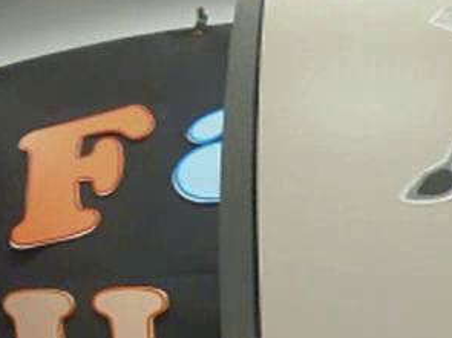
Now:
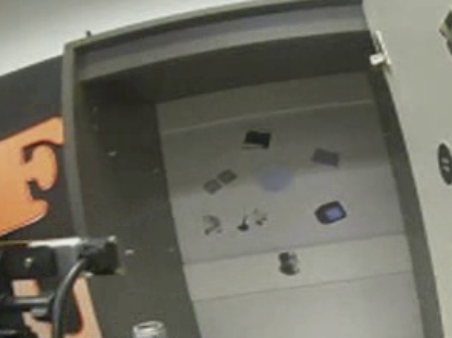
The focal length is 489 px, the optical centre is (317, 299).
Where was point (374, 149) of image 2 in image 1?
hidden
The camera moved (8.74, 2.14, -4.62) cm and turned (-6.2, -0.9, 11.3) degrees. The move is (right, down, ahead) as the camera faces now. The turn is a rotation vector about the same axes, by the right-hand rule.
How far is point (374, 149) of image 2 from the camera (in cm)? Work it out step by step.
Match in image 1: hidden, so can't triangulate
Depth by eye ~ 90.8 cm
